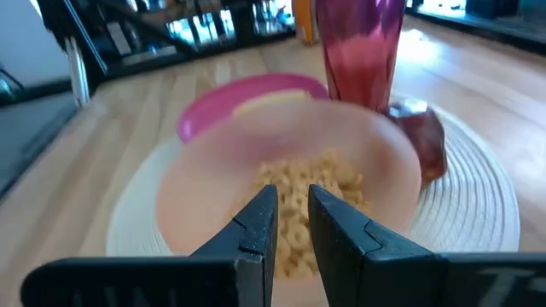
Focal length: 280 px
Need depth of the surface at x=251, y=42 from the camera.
~660 millimetres
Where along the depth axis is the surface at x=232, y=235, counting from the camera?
~67 millimetres
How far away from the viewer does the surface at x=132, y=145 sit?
~383 millimetres
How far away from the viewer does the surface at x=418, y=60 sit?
~440 millimetres
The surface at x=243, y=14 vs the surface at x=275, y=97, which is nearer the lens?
the surface at x=275, y=97
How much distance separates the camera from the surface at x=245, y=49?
~662 millimetres
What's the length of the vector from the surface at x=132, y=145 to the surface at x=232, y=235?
~367 millimetres
